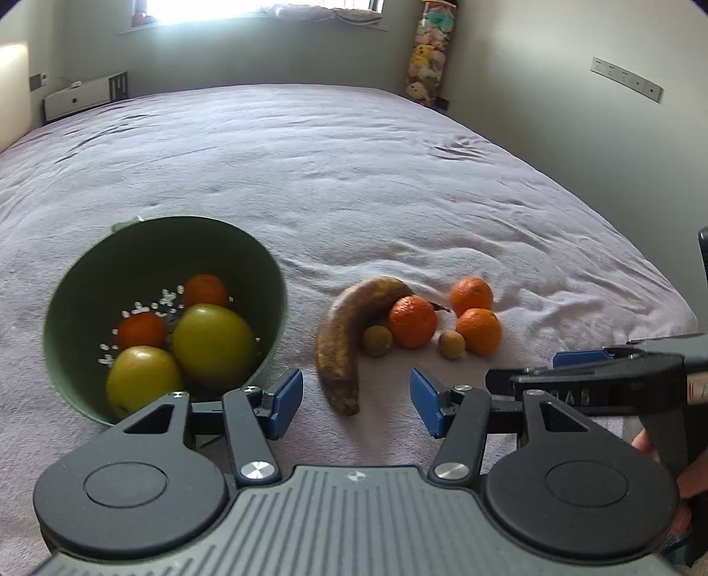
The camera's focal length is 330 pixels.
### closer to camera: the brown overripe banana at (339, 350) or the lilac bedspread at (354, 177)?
brown overripe banana

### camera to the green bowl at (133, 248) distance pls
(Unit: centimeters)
24.7

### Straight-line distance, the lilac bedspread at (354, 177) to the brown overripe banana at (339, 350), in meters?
0.379

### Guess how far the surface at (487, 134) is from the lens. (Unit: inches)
73.2

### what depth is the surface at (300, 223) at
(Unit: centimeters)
41.5

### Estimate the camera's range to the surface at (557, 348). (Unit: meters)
0.317

